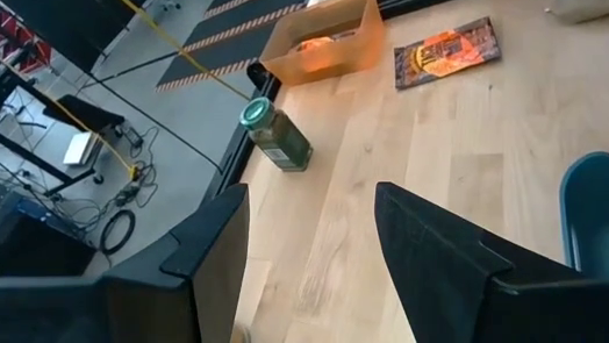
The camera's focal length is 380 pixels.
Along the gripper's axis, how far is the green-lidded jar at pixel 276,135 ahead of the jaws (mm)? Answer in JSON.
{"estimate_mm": 344}
